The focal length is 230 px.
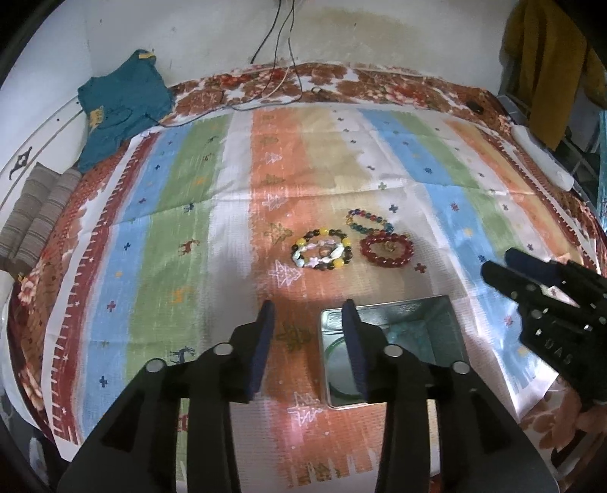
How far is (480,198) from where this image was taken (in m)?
0.406

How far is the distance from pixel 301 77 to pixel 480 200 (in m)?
0.760

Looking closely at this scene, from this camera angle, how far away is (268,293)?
10.86 inches

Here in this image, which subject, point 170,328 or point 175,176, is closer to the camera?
point 170,328

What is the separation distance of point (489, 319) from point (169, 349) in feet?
1.414

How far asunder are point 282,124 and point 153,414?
1.992ft

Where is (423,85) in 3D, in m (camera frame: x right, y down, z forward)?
(0.510, -0.722, 0.741)

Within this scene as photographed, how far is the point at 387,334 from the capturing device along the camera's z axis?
0.805ft

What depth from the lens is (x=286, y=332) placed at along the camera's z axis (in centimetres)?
25.0

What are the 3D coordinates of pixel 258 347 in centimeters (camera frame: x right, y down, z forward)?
(-1.9, 3.8, 8.3)

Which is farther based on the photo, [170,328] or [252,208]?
[252,208]

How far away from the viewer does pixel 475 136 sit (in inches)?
24.19

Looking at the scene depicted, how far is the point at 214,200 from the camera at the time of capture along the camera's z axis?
1.204 ft

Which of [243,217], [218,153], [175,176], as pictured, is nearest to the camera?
[243,217]

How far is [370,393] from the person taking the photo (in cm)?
6.5

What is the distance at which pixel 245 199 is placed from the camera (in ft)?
1.222

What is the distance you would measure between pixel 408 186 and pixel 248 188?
11.50 inches

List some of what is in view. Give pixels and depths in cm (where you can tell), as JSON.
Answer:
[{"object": "open metal tin", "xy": [383, 305], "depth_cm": 21.4}, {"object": "teal garment", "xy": [121, 110]}, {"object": "folded striped cloth", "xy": [37, 222]}]
